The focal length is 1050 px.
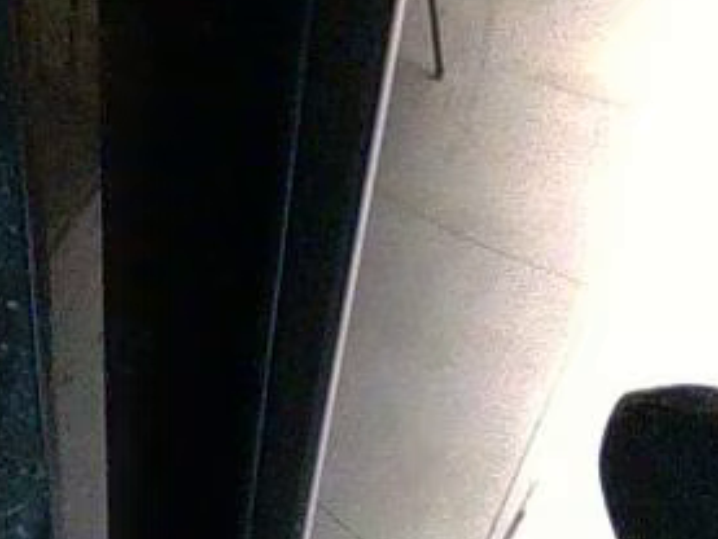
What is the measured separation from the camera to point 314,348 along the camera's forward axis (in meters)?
0.149

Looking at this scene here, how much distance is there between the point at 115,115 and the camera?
122 mm

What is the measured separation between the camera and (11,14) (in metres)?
0.116

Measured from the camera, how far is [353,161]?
0.132 metres

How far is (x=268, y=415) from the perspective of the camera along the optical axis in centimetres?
15.2

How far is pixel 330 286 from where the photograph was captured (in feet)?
0.470
